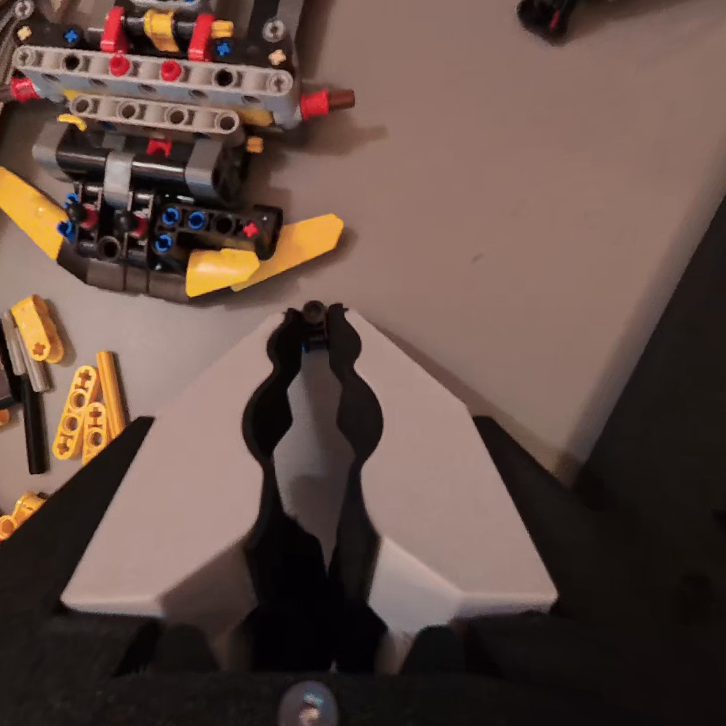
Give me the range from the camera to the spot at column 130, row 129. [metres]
0.146 metres
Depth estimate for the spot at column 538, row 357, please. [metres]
0.150 metres
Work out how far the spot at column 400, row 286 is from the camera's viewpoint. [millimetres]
154 millimetres
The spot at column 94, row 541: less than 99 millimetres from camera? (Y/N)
Y
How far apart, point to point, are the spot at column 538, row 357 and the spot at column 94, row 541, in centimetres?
12.5 centimetres
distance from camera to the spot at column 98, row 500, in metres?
0.074 metres
